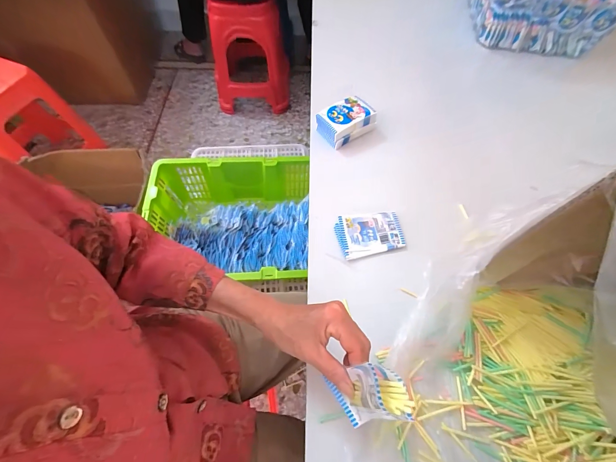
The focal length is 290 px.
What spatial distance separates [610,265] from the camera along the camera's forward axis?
0.23 m

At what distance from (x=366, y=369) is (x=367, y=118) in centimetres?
48.3

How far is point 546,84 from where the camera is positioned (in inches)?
32.84

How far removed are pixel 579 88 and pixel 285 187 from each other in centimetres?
86.4

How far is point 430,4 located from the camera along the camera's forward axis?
1059 mm

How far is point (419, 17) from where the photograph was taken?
3.626 ft

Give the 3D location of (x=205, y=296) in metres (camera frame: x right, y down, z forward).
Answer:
(-0.120, 0.076, 0.339)

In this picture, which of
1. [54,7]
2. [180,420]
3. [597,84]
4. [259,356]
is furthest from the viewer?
[54,7]

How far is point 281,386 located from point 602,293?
37.68 inches

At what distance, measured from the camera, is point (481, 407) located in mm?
383

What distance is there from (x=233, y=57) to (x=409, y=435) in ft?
6.06

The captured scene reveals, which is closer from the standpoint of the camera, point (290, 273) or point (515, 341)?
point (515, 341)

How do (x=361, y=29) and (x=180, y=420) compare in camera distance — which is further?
(x=361, y=29)

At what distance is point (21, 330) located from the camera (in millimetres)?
199

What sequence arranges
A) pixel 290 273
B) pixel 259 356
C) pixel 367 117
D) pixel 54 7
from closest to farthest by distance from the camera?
pixel 259 356 < pixel 367 117 < pixel 290 273 < pixel 54 7

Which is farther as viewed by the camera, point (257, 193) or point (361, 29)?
point (361, 29)

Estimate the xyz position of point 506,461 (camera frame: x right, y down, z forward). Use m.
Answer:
(0.245, 0.285, 0.360)

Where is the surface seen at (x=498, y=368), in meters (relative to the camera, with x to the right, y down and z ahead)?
(0.259, 0.186, 0.396)

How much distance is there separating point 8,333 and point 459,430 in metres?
0.47

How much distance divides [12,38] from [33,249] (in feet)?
5.22

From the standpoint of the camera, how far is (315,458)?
14.20 inches

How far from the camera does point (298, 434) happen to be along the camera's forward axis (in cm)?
51.3

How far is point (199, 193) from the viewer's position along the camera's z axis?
35.95 inches
